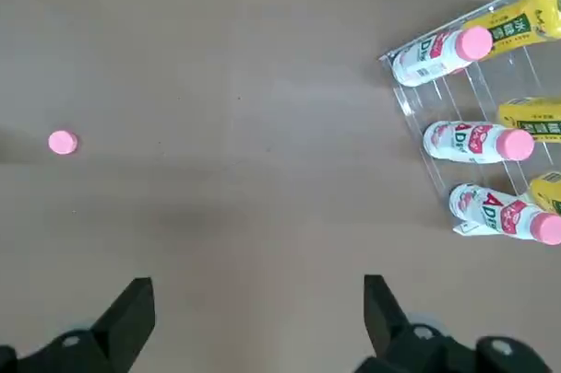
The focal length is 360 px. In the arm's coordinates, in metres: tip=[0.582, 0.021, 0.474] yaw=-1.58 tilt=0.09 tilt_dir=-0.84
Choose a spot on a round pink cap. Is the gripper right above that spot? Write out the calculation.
Round pink cap: pixel (474, 43)
Where the gripper would land: (259, 171)
Error right in the picture: about 0.263 m
Error up in the picture: about 0.171 m
Picture right, in the arm's axes = (cos(yaw), sin(yaw)) = (cos(-1.58), sin(-1.58)) = (-0.009, -1.000)
Picture up, in the arm's axes = (-sin(yaw), cos(yaw)) = (1.000, -0.009)
Move = error right * picture right + error up * picture up = 0.263 * (-0.009, -1.000) + 0.171 * (1.000, -0.009) = (0.169, -0.265) m
Goal = tip + move = (0.582, 0.021) + (0.169, -0.265) = (0.751, -0.244) m
Length of the move = sqrt(0.169^2 + (-0.265)^2) = 0.314 m
Lined up (within 0.02 m)? 0.314 >= 0.02, so no
